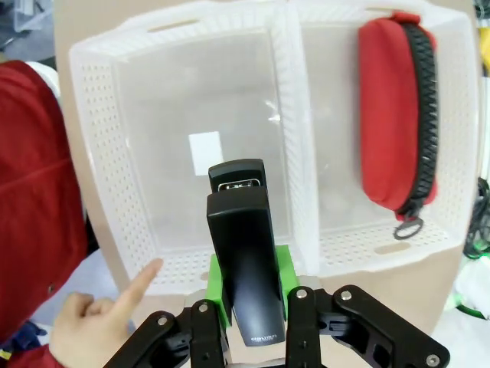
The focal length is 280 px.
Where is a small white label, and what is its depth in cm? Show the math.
Location: (207, 151)
Endpoints: (192, 155), (221, 151)
Size in pixels = √((221 - 192)² + (155 - 151)²) = 29 px
True size ≈ 3.3 cm
Depth = focal length · true size / size in pixels = 280 · 3.3 / 29 = 31.9 cm
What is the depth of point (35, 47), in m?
1.03
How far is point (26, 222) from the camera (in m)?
0.28
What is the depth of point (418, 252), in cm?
26.7
